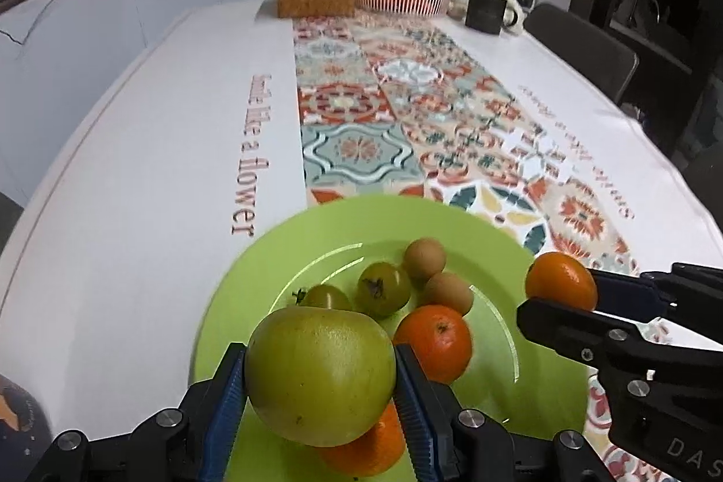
Operator: Sliding the big green fruit located at (318, 370) away from the orange located at (436, 334)? Push it left or right, as the camera sees it?
Robot: left
Operator: If I want a cropped picture showing the big green fruit located at (318, 370) without the orange located at (436, 334), should I cut from the left or right side?
Robot: right
Operator: If a robot cleared objects in order of distance from the camera, nearest first, would the orange located at (436, 334) be cleared before the big green fruit located at (318, 370)?
Robot: no
Operator: If the big green fruit located at (318, 370) and the orange located at (436, 334) were towed in a line straight toward the camera, would the orange located at (436, 334) be in front?
Robot: no
